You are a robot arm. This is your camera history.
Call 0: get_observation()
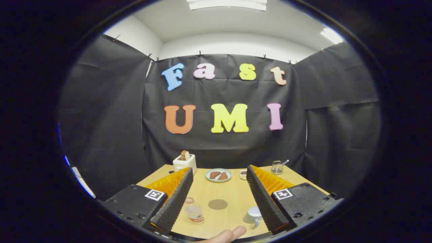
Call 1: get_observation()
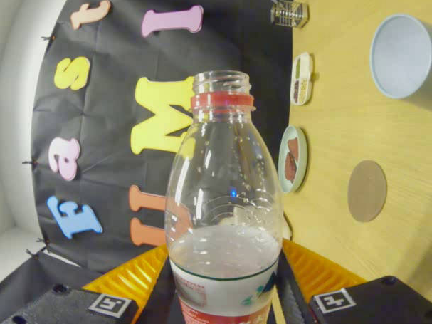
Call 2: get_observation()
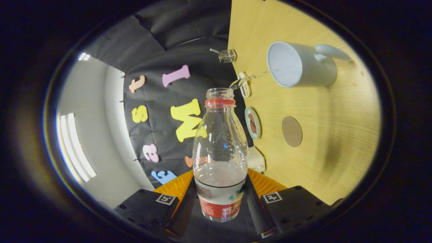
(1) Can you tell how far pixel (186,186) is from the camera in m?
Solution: 0.090
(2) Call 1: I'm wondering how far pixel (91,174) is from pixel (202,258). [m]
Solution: 1.072
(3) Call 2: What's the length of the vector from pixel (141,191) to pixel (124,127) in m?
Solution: 1.496
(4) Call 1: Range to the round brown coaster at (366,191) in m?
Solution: 0.276
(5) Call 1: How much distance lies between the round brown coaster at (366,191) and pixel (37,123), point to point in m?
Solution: 1.452
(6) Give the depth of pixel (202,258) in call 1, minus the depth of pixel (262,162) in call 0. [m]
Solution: -0.865
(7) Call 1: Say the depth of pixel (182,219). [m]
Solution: 0.100
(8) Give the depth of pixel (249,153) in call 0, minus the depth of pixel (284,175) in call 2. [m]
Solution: 0.638
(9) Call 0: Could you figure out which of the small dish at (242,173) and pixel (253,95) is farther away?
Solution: pixel (253,95)
